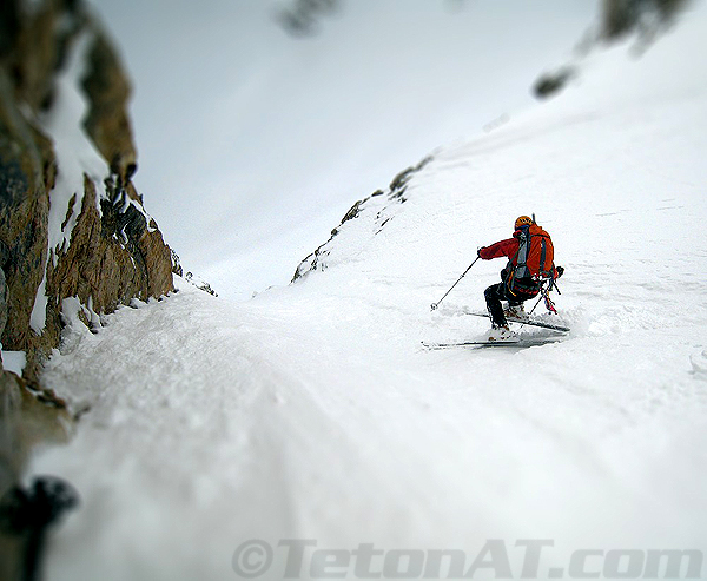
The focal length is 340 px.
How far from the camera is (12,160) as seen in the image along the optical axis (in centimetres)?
223

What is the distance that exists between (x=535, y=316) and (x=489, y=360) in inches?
66.4

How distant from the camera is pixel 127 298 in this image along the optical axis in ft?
24.0

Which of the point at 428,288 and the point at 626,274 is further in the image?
the point at 428,288

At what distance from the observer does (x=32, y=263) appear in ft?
13.3

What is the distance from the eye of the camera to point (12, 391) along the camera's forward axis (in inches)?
94.4

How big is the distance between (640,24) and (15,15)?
17.1ft

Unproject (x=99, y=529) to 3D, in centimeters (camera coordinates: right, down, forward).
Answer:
(-122, 115, 163)

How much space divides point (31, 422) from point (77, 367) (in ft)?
6.70

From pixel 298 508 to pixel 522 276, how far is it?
181 inches

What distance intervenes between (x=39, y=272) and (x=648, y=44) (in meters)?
8.75

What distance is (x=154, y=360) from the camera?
13.2ft

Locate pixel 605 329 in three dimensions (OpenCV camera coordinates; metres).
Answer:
(4.13, 0.64, 5.59)

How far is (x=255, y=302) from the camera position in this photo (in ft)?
55.6

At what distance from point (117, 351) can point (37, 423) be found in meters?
2.44

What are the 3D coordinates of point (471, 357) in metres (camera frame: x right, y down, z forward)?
(1.71, 0.97, 4.91)

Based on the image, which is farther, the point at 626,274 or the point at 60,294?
the point at 626,274

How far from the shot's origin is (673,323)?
5691 mm

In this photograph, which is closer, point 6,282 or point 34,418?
point 34,418

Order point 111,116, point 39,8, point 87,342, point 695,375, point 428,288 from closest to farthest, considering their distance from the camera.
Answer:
point 39,8, point 111,116, point 695,375, point 87,342, point 428,288

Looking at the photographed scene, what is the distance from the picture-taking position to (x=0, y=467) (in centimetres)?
169

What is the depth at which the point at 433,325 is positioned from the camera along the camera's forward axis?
7.60 meters

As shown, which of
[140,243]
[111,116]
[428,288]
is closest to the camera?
[111,116]
